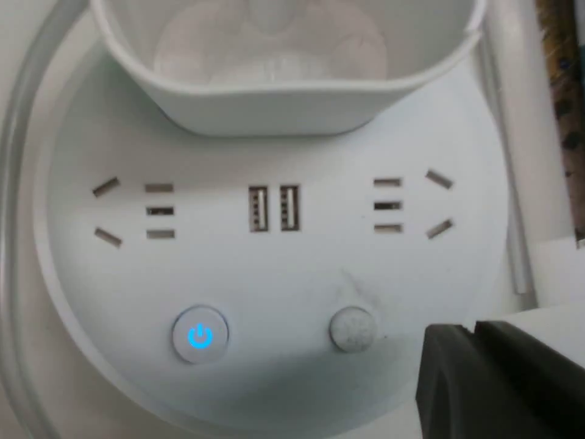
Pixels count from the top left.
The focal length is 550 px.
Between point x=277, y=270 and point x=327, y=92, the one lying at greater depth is point x=277, y=270.
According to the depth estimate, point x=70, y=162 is 0.147 metres from the camera.
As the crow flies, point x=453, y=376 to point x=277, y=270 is 0.065 metres.
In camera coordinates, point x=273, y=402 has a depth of 0.154 metres.
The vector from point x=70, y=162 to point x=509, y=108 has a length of 0.139 metres.
